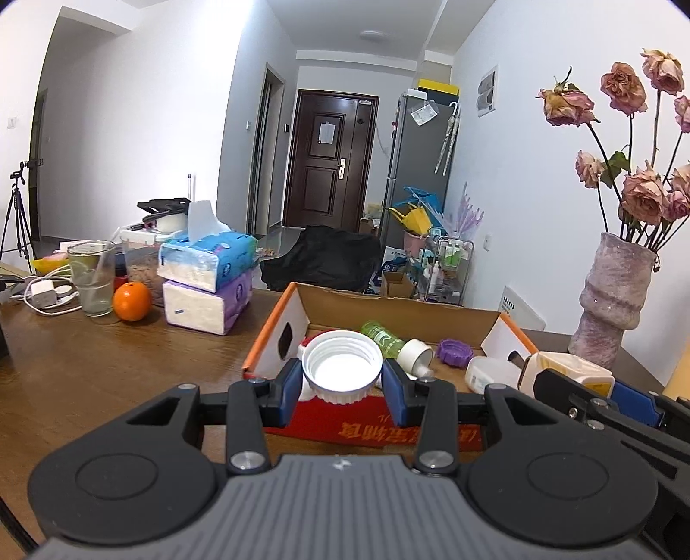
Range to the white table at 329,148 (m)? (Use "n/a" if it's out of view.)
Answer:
n/a
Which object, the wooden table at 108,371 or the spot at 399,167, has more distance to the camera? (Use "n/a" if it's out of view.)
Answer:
the spot at 399,167
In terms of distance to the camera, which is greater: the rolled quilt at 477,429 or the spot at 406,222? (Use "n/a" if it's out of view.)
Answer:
n/a
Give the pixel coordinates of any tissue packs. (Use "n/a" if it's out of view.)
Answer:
207,276
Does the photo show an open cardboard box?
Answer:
yes
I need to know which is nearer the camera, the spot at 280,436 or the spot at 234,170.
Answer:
the spot at 280,436
